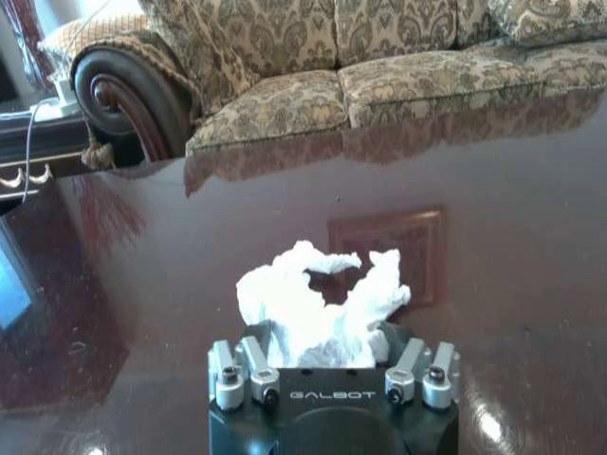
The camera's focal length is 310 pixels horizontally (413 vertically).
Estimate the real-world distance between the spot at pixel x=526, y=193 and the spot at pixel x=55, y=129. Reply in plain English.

My estimate is 137.4 centimetres.

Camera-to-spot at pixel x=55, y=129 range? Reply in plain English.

Its depth is about 107.8 centimetres.

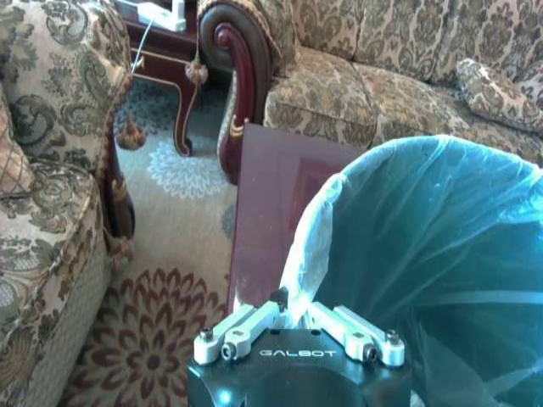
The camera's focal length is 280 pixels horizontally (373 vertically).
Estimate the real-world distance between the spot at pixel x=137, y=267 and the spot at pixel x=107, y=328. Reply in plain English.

My estimate is 20.1 centimetres.

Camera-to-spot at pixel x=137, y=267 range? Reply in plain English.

Its depth is about 108.9 centimetres.

